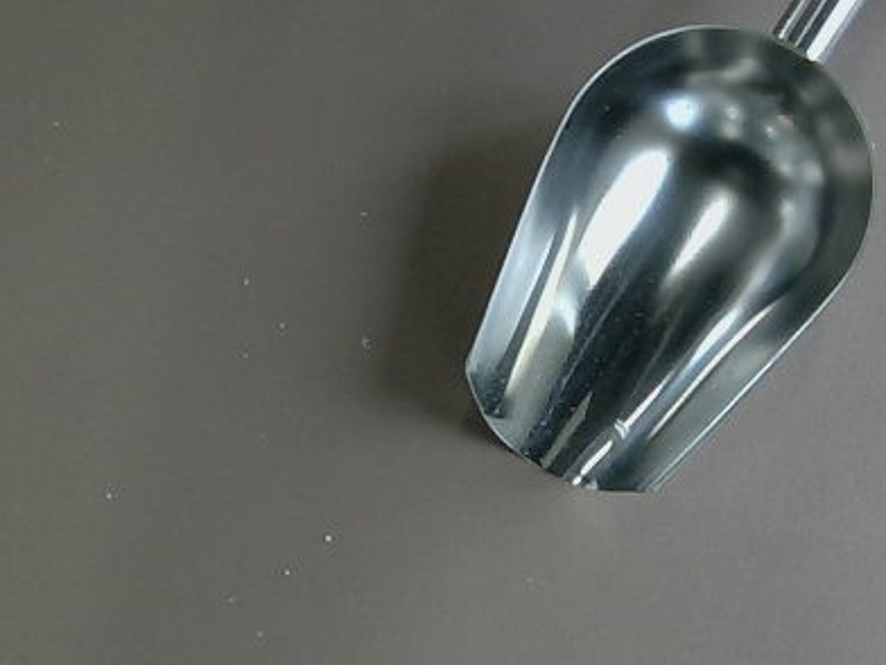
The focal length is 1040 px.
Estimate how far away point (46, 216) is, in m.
0.343
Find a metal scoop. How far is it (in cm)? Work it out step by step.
Position in the image: (695, 220)
Opposite edges: (614, 60), (869, 187)
Apparent size = √((869 - 614)² + (187 - 60)²) = 285 px
Real size ≈ 8.6 cm
Depth = focal length × real size / apparent size = 1040 × 8.6 / 285 = 31.4 cm
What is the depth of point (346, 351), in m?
0.342
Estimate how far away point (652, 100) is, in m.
0.328
